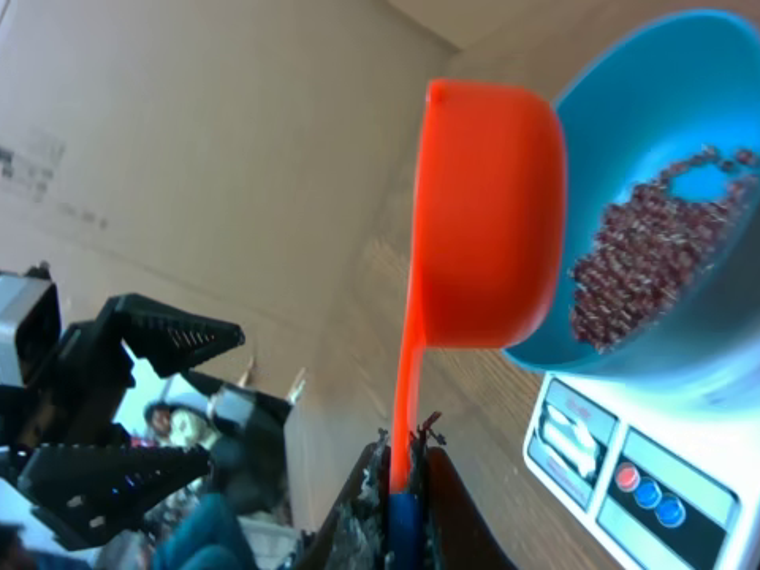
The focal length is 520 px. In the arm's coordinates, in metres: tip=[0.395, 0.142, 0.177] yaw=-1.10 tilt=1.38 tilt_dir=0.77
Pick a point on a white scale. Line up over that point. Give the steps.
White scale: pixel (667, 464)
Spot straight below the gripper: right of the picture
Error right in the picture ≈ -0.050 m
Error up in the picture ≈ 0.067 m
Picture right, in the arm's axes = (cos(yaw), sin(yaw)) = (cos(-1.10), sin(-1.10)) = (0.454, -0.891)
Picture up, in the arm's axes = (-sin(yaw), cos(yaw)) = (0.891, 0.454)
Move = error right × picture right + error up × picture up = -0.050 × (0.454, -0.891) + 0.067 × (0.891, 0.454) = (0.037, 0.075) m
New position = tip + move = (0.395, 0.142) + (0.037, 0.075) = (0.432, 0.217) m
Distance to move = √(0.037² + 0.075²) = 0.084 m
Already lined up (within 0.02 m)? 0.084 ≥ 0.02, so no
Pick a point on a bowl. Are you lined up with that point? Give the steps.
Bowl: pixel (684, 89)
Spot straight below the gripper: right of the picture
Error right in the picture ≈ 0.057 m (measured in the arm's xy plane; from this camera angle, the point appears left of the landing spot)
Error up in the picture ≈ 0.202 m
Picture right, in the arm's axes = (cos(yaw), sin(yaw)) = (cos(-1.10), sin(-1.10)) = (0.454, -0.891)
Picture up, in the arm's axes = (-sin(yaw), cos(yaw)) = (0.891, 0.454)
Move = error right × picture right + error up × picture up = 0.057 × (0.454, -0.891) + 0.202 × (0.891, 0.454) = (0.206, 0.041) m
New position = tip + move = (0.395, 0.142) + (0.206, 0.041) = (0.601, 0.183) m
Distance to move = √(0.206² + 0.041²) = 0.210 m
Lined up (within 0.02 m)? 0.210 ≥ 0.02, so no
